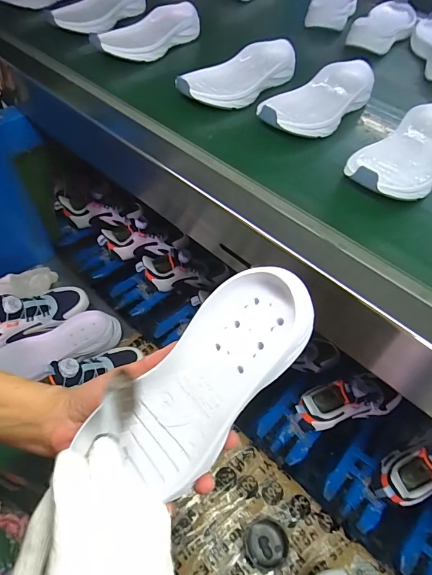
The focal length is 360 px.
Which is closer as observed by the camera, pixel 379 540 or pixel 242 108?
pixel 242 108

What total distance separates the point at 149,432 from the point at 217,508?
0.34m

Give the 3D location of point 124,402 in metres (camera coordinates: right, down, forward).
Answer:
(-0.070, 0.088, 0.273)

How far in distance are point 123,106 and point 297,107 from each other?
0.723 ft

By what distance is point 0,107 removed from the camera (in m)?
0.61

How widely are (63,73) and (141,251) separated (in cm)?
38.4

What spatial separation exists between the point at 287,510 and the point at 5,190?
2.431ft

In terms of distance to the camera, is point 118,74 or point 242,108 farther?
point 118,74

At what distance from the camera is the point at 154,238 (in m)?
0.83

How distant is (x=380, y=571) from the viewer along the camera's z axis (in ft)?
1.62

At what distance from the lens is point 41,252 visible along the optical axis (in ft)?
2.55

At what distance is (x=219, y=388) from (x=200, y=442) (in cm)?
4.1

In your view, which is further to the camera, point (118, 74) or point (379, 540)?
point (379, 540)

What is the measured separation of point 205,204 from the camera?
754mm

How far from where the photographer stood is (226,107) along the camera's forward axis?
0.48m

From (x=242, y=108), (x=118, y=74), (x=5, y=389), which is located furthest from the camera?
(x=118, y=74)

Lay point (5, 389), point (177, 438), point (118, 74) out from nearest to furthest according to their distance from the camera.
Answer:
point (177, 438) → point (5, 389) → point (118, 74)

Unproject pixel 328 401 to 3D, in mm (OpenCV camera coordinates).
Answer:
(185, 190, 597)

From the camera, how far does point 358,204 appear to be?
41.2 cm

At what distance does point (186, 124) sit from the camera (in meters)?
0.49

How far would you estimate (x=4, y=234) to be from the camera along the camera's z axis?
29.14 inches

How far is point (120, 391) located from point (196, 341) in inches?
2.70

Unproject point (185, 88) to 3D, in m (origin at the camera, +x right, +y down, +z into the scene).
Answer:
(-0.038, -0.249, 0.466)
